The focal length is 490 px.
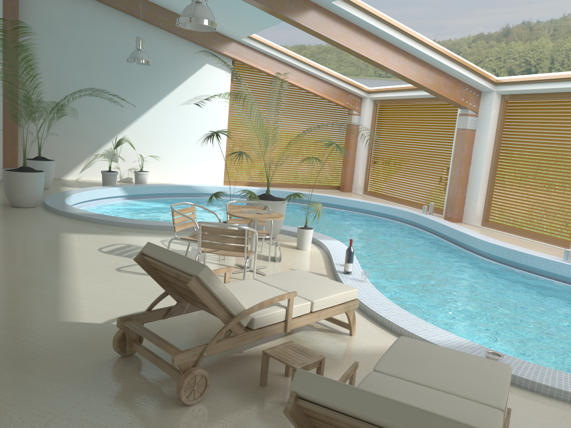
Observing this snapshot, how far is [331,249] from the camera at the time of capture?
24.1 feet

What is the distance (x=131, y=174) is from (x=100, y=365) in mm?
10804

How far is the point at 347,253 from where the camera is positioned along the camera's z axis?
6025mm

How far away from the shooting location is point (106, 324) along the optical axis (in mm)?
4148

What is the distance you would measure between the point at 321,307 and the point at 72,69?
11.2 metres

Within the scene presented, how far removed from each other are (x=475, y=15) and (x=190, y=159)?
12.2m

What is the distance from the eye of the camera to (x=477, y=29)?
18.5 m

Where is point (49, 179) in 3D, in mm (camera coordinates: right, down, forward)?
(-5242, -774, 10976)

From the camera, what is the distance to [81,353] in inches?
142

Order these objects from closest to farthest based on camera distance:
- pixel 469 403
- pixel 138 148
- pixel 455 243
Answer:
pixel 469 403
pixel 455 243
pixel 138 148

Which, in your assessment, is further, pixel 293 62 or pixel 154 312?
pixel 293 62

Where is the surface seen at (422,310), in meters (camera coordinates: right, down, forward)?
(1.67, 1.17, 6.03)

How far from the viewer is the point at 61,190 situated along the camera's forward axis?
11036 mm

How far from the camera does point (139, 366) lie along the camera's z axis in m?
3.48

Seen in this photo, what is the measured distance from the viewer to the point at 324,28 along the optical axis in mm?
9455

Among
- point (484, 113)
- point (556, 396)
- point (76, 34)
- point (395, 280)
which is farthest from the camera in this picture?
point (76, 34)

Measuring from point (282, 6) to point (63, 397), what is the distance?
7.88 m

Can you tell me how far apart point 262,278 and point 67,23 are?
10.9 meters

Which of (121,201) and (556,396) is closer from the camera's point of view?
(556,396)

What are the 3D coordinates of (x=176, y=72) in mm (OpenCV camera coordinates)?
(-2999, -3905, 13606)

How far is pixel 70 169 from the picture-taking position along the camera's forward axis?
12961 millimetres

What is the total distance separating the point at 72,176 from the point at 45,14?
4.00 metres

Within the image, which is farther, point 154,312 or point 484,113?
point 484,113
